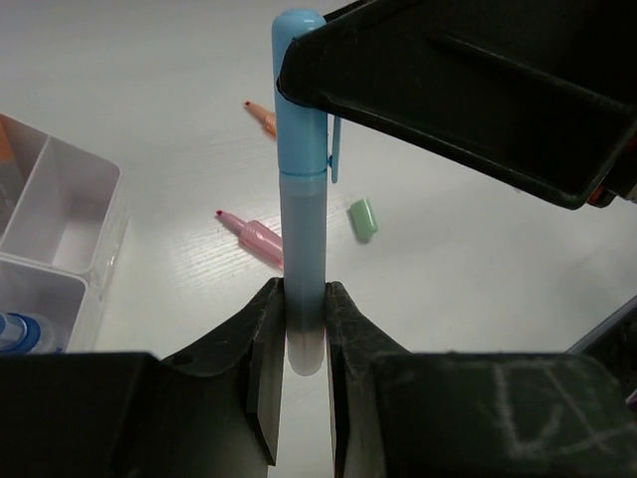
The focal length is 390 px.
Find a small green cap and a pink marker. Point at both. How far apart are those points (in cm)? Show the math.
Small green cap: at (361, 213), depth ≈ 43.9 cm
Pink marker: at (257, 238), depth ≈ 38.4 cm
Gap across the image ≈ 11.2 cm
Depth gap = 43.9 - 38.4 = 5.5 cm
Straight-line distance = sqrt(gap across the image^2 + depth gap^2) = sqrt(11.2^2 + 5.5^2) = 12.5 cm
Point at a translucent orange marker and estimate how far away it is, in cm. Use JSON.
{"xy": [266, 117], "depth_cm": 44.3}
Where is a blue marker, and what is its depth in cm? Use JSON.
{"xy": [302, 126], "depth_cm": 10.1}
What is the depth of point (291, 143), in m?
0.104
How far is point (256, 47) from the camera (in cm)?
48.5
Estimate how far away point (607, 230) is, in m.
0.596
